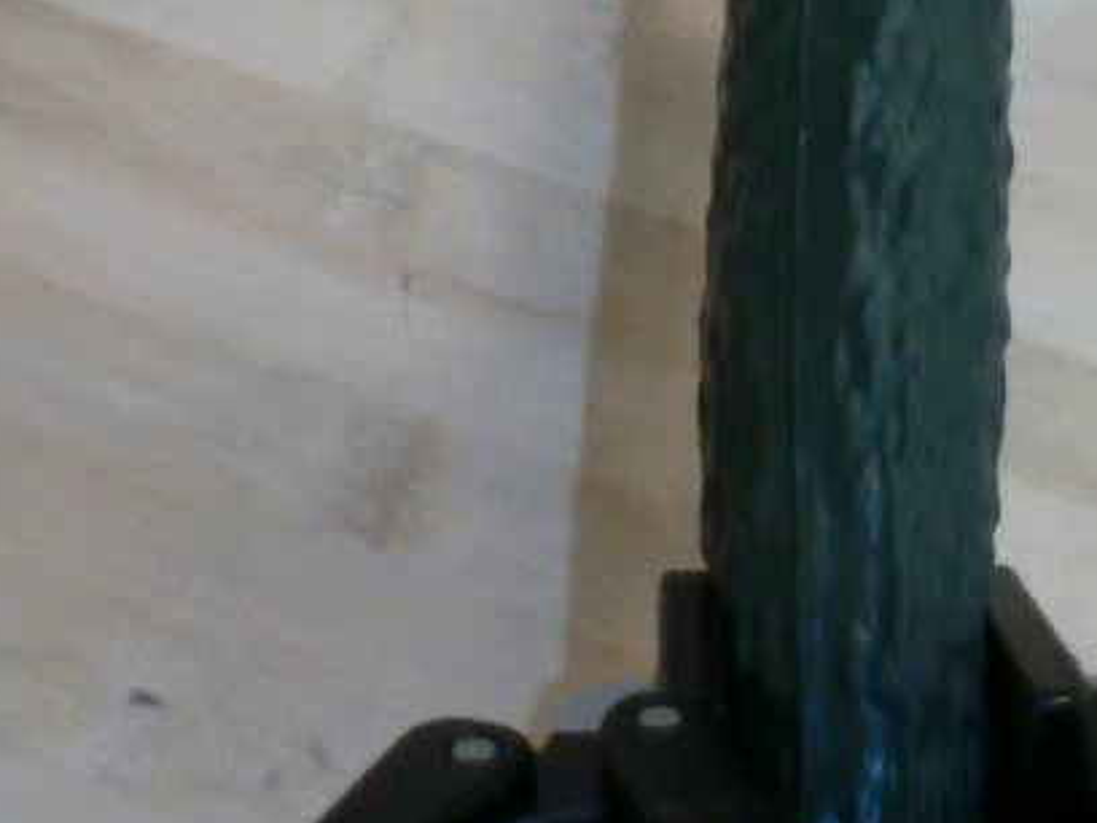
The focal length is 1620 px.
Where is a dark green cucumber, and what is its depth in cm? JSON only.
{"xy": [856, 316], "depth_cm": 15.5}
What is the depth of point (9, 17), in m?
0.27
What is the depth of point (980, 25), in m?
0.17
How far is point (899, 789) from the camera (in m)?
0.15
